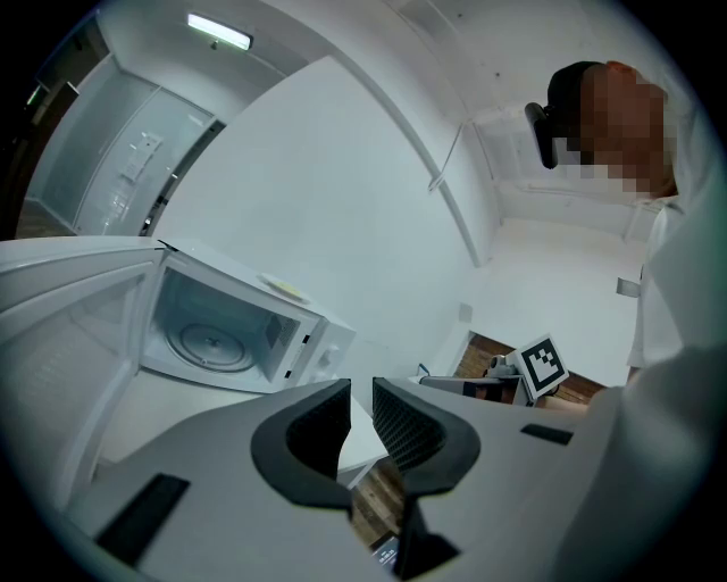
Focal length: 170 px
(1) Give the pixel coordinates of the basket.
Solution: I can't tell, because I don't see any basket.
